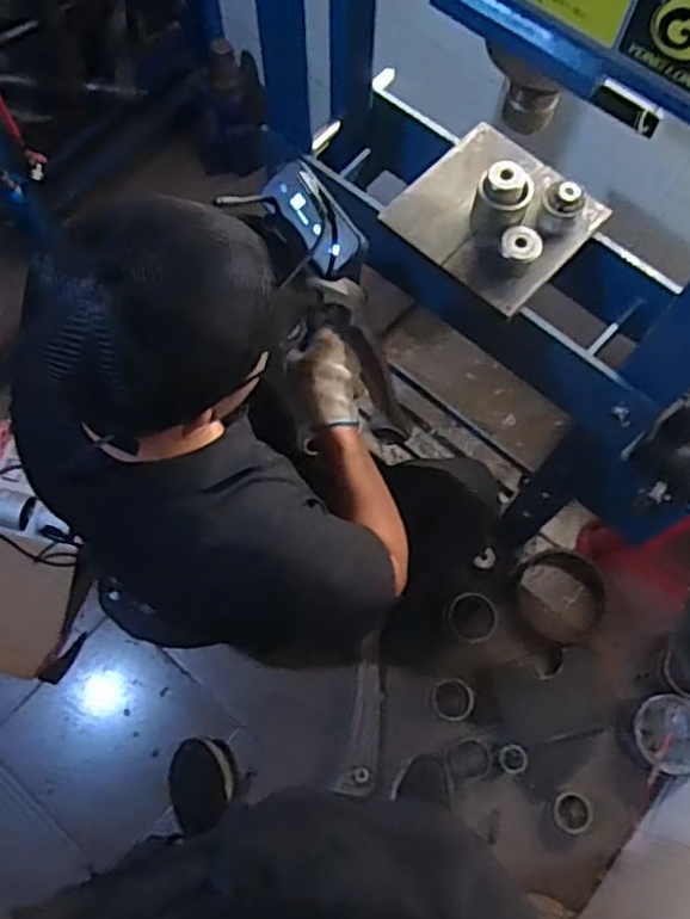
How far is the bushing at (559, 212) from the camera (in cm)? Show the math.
Edge pixels: (561, 179), (561, 237)
Physical size ≈ 6.3 cm
Size in pixels = 237 - 179 = 58 px
Focal length ≈ 730 px
Depth = focal length · physical size / size in pixels = 730 · 6.3 / 58 = 79.3 cm
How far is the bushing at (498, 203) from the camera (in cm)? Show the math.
Edge pixels: (500, 160), (500, 236)
Physical size ≈ 8.4 cm
Size in pixels = 236 - 160 = 76 px
Depth = focal length · physical size / size in pixels = 730 · 8.4 / 76 = 80.7 cm
